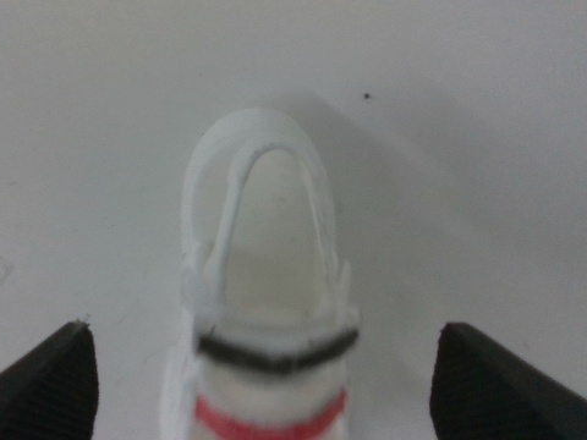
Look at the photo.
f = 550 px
Q1. Range to the shoe located at [264, 304]?
A1. around 7.0 inches

